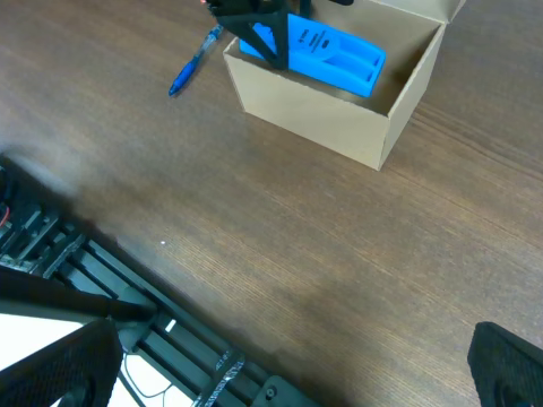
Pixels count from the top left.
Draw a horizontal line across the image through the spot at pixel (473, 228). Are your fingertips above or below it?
Below.
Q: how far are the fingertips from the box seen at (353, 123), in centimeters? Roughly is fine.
Roughly 31cm.
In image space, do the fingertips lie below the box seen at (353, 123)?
Yes.
